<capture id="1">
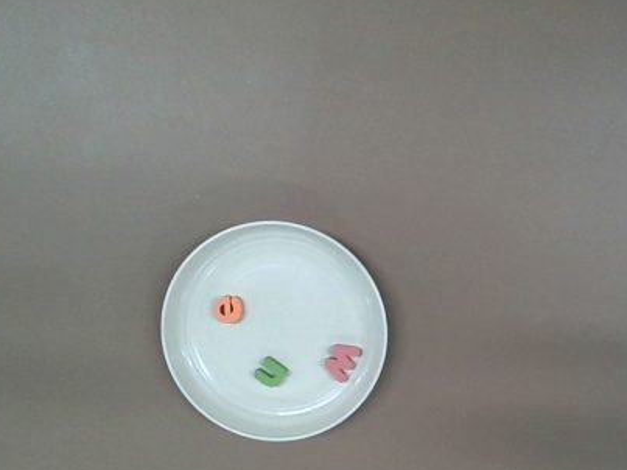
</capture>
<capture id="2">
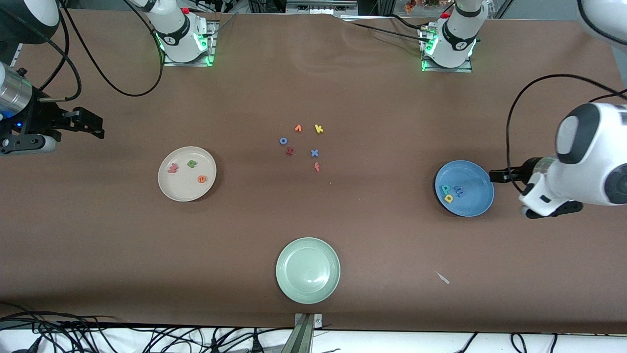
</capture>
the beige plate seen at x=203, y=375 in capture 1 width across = 20.0 cm
